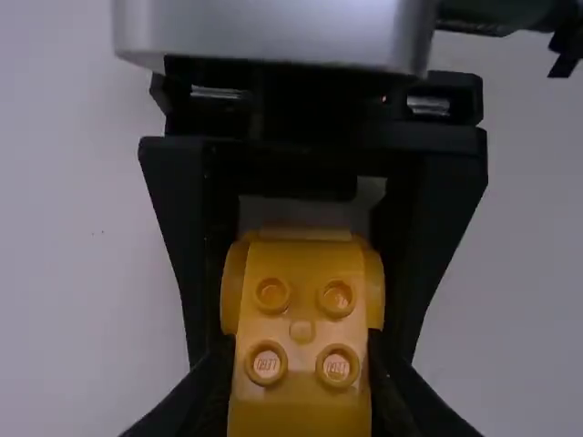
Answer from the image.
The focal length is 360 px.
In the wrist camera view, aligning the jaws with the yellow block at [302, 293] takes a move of 0.000 m to the right and 0.016 m up.
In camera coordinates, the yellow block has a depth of 0.091 m.
